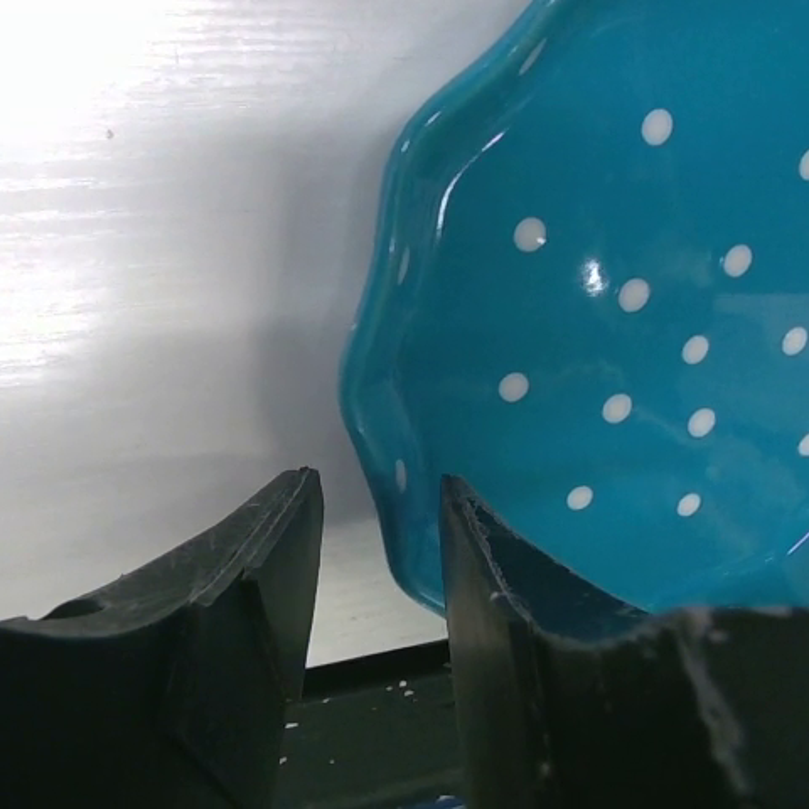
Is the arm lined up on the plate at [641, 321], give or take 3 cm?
no
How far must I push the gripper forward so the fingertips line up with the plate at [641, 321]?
38 mm along the approach axis.
